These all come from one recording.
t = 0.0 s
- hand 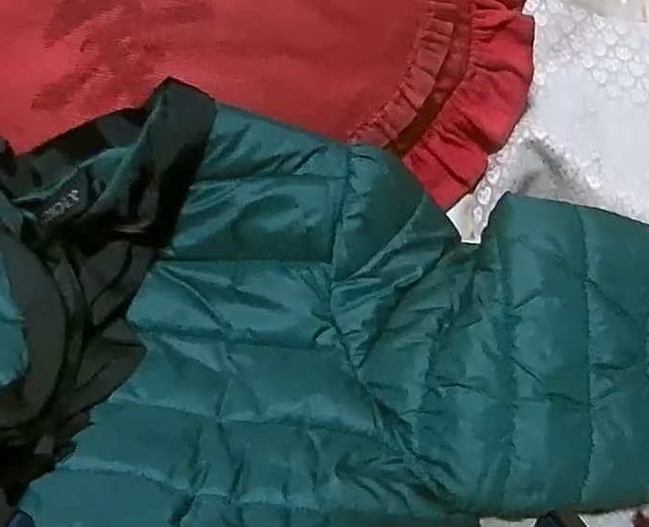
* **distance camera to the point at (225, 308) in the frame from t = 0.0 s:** 33 cm
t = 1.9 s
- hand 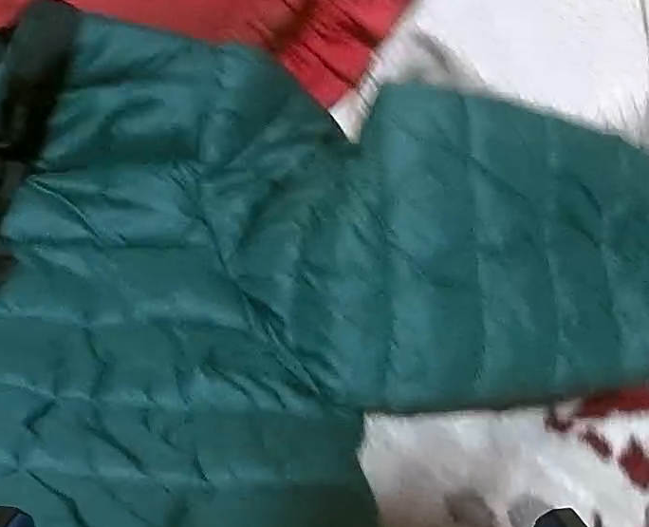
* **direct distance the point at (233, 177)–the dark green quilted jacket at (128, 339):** 11 cm
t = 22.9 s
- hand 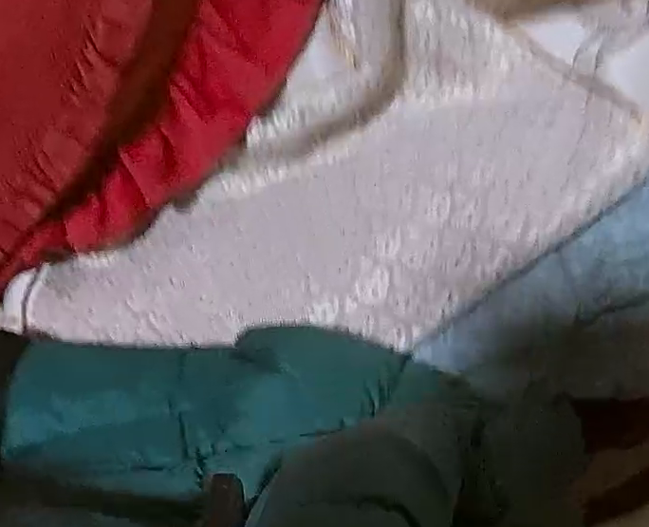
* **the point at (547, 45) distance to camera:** 22 cm
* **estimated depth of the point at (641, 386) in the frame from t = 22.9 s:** 18 cm
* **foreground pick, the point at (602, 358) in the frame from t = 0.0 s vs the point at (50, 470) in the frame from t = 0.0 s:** the point at (50, 470) in the frame from t = 0.0 s
